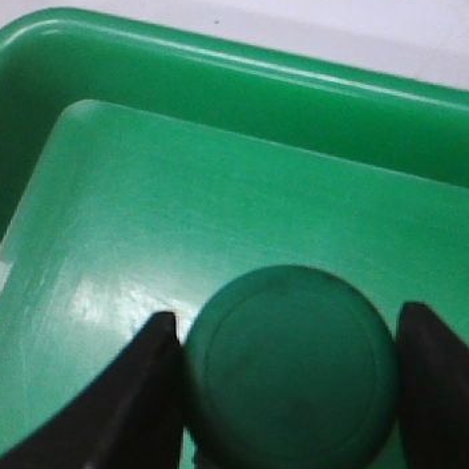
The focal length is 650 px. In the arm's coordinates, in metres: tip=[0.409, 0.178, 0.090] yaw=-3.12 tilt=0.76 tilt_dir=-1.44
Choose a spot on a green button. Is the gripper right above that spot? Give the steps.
Green button: at (292, 364)
Spot straight below the gripper: (300, 359)
Gap right in the image ≈ -0.001 m
Gap up in the image ≈ -0.001 m
Image right, in the arm's axes = (cos(yaw), sin(yaw)) = (cos(-3.12), sin(-3.12)) = (-1.000, -0.022)
Image up, in the arm's axes = (-sin(yaw), cos(yaw)) = (0.022, -1.000)
Move = gap right × image right + gap up × image up = -0.001 × (-1.000, -0.022) + (-0.001) × (0.022, -1.000) = (0.001, 0.001) m
New position = tip + move = (0.409, 0.178) + (0.001, 0.001) = (0.410, 0.179) m
Distance to move = √(0.001² + 0.001²) = 0.001 m
Lined up (within 0.02 m)? 0.001 < 0.02, so yes
